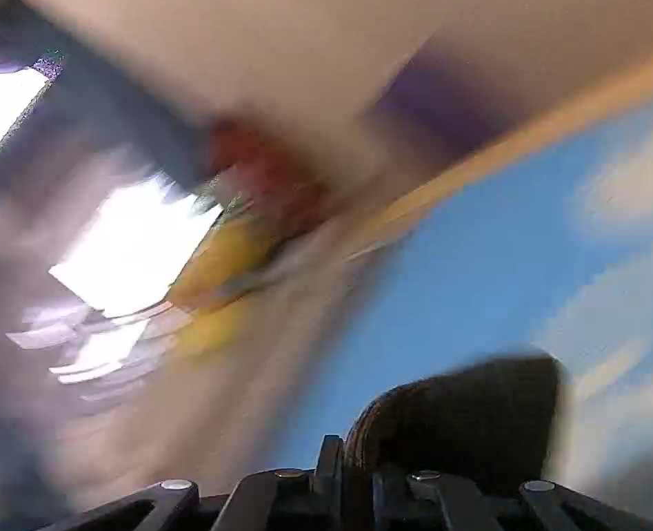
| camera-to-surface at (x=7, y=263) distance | 195.4 cm. |
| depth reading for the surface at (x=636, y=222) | 43.8 cm. |
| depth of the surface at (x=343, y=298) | 119.0 cm. |
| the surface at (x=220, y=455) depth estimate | 115.9 cm. |
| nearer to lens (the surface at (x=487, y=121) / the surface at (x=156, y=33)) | The surface at (x=487, y=121). |
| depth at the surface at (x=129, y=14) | 146.7 cm. |
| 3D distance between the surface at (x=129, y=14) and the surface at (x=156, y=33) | 13.4 cm. |
